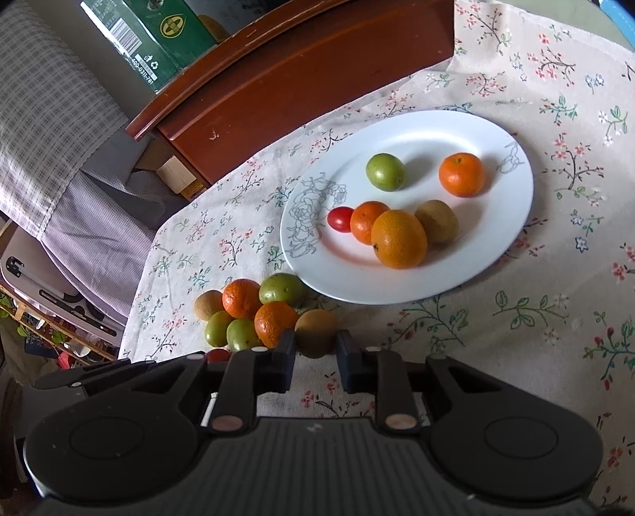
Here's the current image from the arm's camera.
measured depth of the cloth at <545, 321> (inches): 4.5
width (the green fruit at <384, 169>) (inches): 1.3
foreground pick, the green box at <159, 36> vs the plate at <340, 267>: plate
